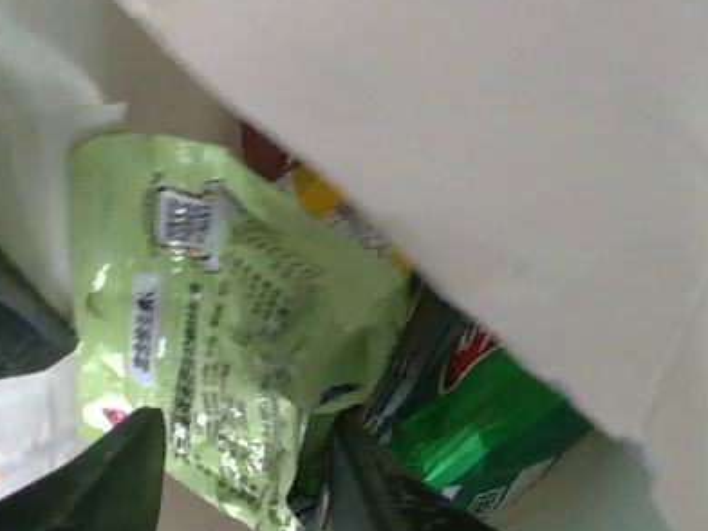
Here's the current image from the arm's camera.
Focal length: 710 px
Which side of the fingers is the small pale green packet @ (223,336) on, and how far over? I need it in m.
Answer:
That's 0.012 m left.
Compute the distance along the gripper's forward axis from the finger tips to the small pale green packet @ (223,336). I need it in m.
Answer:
I'd say 0.009 m.
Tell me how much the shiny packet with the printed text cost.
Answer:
Can't tell from the photo.
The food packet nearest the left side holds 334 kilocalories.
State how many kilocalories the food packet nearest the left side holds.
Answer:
It holds 334 kilocalories.
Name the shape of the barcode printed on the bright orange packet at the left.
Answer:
That packet is light green, not orange.
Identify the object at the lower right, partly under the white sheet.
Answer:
A shiny dark green wrapper
